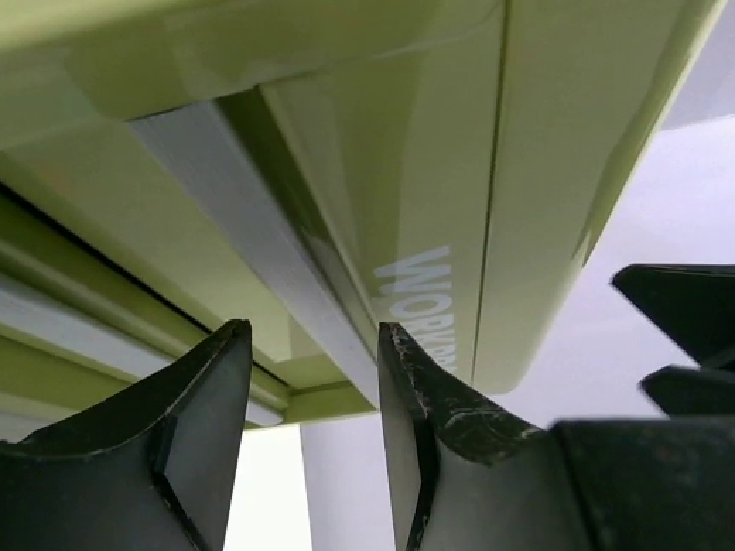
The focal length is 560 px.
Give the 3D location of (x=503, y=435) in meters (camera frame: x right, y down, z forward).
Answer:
(0.018, 0.021, 0.074)

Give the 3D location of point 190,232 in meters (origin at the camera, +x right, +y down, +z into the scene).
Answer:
(-0.041, -0.010, 0.125)

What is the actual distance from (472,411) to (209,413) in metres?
0.048

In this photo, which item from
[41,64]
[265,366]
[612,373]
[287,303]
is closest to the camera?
[41,64]

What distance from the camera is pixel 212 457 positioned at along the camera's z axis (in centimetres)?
10.2

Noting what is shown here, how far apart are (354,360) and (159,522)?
126 mm

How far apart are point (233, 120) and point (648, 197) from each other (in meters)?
0.736

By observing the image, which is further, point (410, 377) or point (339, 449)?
point (339, 449)

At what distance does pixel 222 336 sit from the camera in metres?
0.125

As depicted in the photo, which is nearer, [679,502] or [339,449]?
[679,502]

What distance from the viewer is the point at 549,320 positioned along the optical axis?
0.184 meters

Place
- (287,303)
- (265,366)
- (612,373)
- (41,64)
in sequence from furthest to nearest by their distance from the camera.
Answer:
(612,373) > (265,366) > (287,303) > (41,64)

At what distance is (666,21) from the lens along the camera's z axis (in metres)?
0.069

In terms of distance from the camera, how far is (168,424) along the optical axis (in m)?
0.078

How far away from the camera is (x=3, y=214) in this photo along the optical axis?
0.104 meters

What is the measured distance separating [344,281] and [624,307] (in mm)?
620

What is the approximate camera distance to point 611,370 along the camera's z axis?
64.5cm

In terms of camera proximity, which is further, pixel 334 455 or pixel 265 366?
pixel 334 455

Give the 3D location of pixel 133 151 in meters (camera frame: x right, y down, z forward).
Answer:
(-0.042, -0.022, 0.097)

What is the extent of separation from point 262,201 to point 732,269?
229 mm

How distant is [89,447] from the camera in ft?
0.209

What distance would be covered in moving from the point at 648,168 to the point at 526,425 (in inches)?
29.07

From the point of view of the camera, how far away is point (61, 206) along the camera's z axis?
4.30 inches
